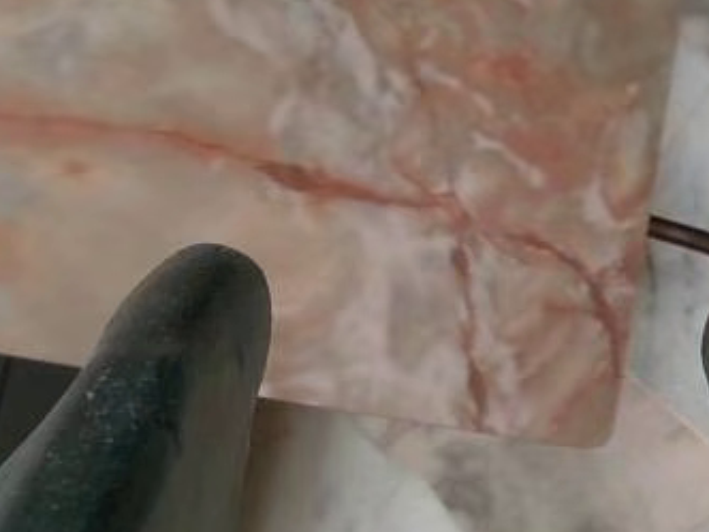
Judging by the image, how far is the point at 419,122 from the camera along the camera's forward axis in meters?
0.60

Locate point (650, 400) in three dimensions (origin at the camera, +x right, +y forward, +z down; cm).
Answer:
(32.4, 92.4, 14.8)

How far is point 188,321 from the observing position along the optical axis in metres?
0.09

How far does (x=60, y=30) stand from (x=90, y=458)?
1.525 feet

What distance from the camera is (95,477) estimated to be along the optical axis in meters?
0.06

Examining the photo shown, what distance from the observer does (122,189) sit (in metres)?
0.50

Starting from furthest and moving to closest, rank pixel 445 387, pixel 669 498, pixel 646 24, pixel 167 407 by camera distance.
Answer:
pixel 669 498
pixel 646 24
pixel 445 387
pixel 167 407

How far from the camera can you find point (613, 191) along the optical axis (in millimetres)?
694

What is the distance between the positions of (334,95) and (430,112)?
2.98 inches

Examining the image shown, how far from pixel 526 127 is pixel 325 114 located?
171 millimetres

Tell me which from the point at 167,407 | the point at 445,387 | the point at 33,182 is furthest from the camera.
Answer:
the point at 445,387

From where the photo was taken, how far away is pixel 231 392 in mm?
92

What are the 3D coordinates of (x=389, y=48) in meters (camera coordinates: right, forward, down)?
(0.024, 0.587, -0.148)

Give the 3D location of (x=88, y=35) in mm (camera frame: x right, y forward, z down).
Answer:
(-146, 491, -128)

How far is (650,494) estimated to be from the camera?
89.3cm

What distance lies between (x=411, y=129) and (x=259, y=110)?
0.367 ft

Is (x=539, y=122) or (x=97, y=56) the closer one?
(x=97, y=56)

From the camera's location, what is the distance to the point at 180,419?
2.82 inches

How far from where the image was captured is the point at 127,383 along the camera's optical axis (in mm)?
72

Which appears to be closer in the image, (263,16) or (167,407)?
(167,407)

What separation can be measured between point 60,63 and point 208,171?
9.9cm

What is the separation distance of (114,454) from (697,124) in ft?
3.28
